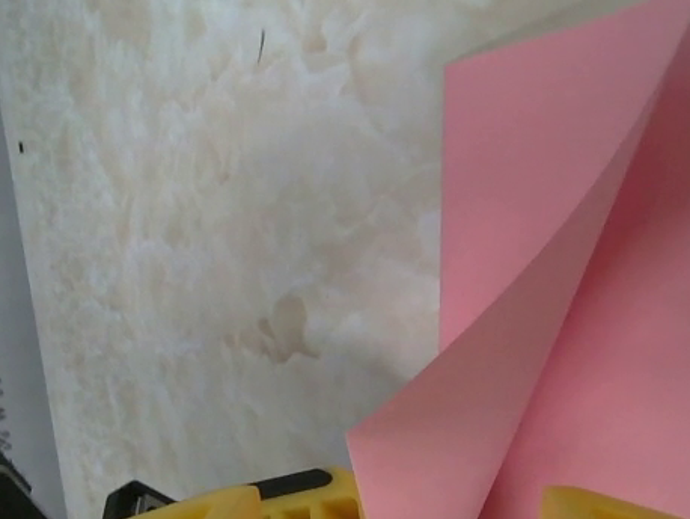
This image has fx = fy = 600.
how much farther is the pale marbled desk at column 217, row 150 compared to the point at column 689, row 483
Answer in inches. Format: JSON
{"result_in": 6.2}
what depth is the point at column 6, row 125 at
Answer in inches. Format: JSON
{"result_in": 24.7}
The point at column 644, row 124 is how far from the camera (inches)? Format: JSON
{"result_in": 4.8}
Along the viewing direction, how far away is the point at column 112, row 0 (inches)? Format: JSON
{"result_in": 14.2}
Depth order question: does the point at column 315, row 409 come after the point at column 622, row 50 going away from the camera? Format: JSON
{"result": true}
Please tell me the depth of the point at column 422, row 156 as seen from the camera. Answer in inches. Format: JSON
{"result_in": 6.9}
